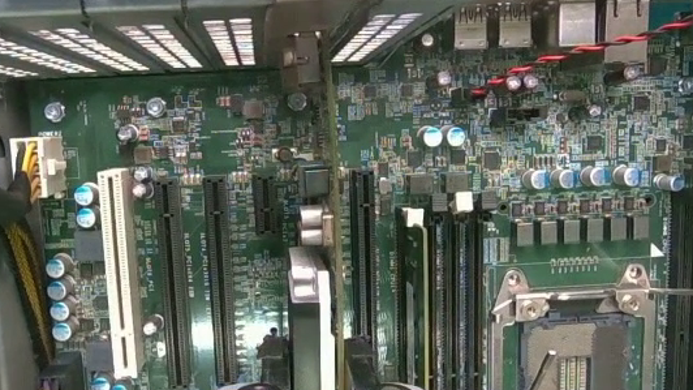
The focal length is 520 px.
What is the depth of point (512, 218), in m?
0.226
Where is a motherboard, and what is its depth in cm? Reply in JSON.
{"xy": [503, 222], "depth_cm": 22.6}
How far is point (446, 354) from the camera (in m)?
0.229
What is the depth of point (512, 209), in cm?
22.5
